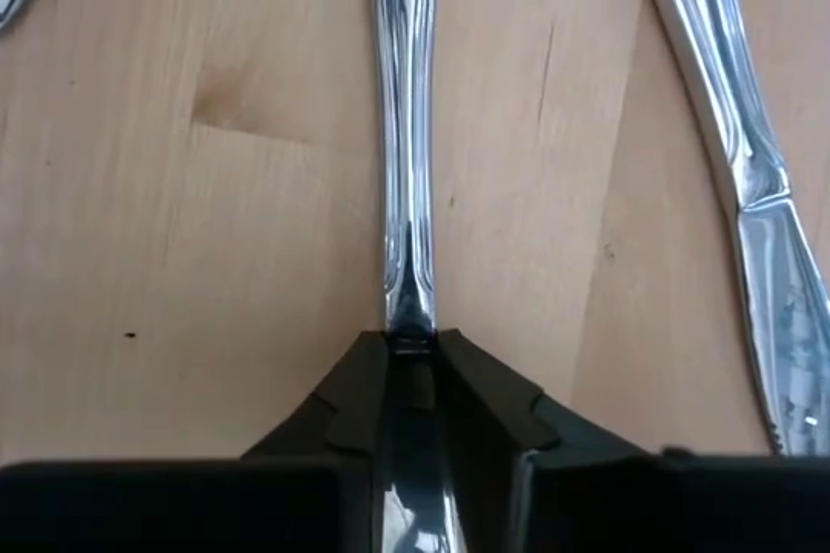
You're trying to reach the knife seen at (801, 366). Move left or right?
Confirmed: right.

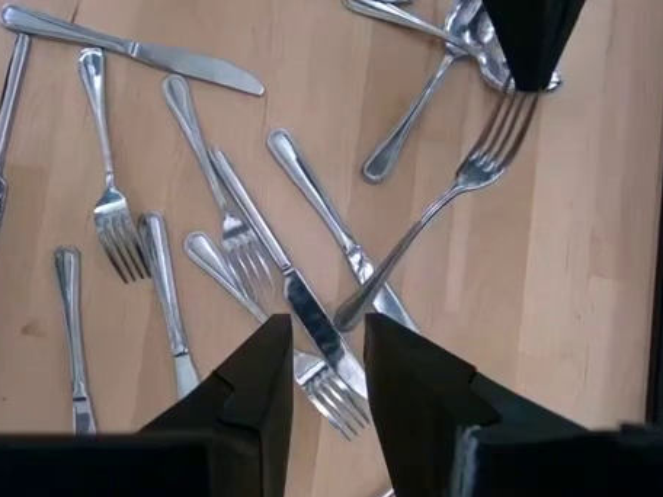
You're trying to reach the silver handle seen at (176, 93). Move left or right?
Confirmed: left.

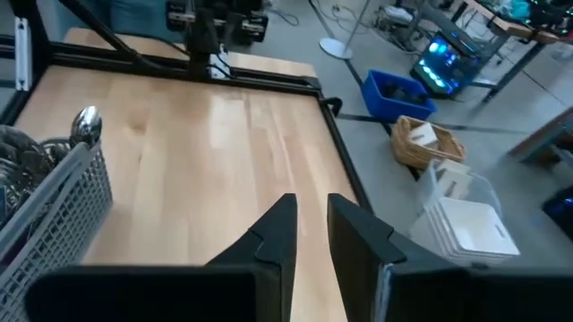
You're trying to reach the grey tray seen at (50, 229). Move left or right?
Confirmed: left.

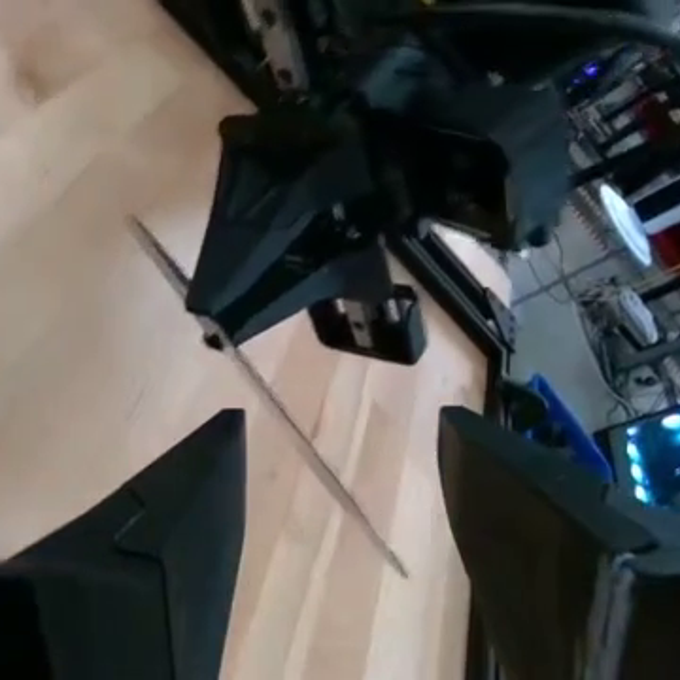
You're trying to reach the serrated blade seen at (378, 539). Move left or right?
Confirmed: right.

